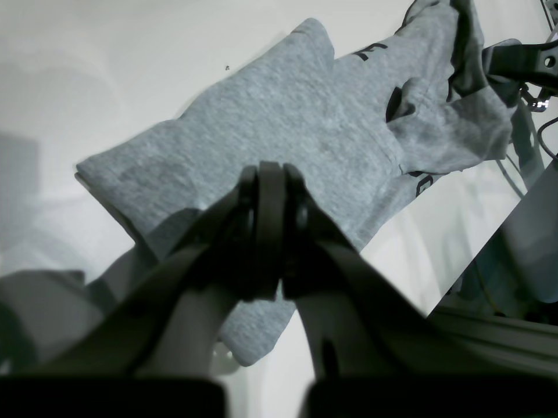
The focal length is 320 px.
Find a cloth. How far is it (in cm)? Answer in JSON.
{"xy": [386, 116], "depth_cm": 32.2}
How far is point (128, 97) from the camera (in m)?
0.217
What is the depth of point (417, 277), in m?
0.347
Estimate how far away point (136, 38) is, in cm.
22.4
